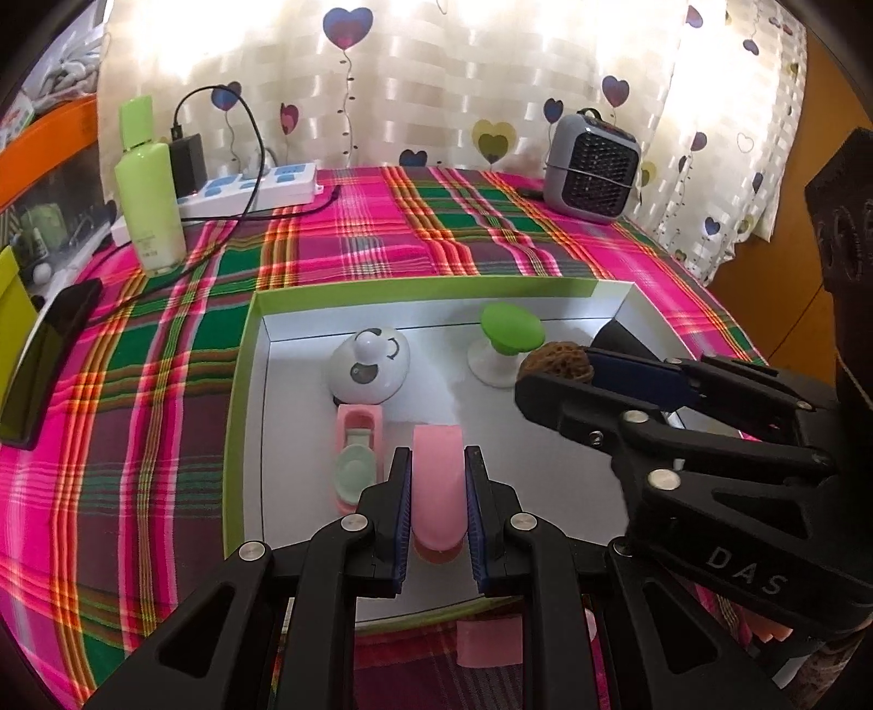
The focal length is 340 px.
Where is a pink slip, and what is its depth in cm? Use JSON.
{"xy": [488, 642], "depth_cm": 8.1}
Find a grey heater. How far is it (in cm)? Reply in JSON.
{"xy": [592, 158], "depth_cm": 29.3}
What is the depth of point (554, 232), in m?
0.313
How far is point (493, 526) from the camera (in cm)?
7.6
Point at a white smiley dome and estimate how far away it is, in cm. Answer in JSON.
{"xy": [372, 362], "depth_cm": 14.2}
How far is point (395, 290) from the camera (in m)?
0.164
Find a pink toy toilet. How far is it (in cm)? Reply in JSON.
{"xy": [357, 447], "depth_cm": 11.5}
